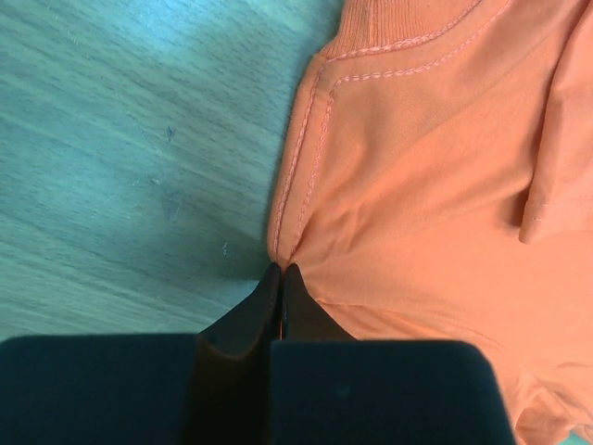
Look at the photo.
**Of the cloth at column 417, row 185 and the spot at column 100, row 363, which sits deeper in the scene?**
cloth at column 417, row 185

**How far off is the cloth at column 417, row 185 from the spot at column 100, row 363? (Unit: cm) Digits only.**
13.7

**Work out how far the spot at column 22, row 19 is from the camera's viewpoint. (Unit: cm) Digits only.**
10.4

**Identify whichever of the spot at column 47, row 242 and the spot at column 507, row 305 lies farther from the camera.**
spot at column 507, row 305

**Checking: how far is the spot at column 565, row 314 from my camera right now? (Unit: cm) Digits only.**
20.4

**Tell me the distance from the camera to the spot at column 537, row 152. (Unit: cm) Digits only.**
15.9

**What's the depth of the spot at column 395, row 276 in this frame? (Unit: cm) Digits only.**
16.3

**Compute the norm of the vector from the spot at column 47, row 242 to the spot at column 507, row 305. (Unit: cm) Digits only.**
21.3

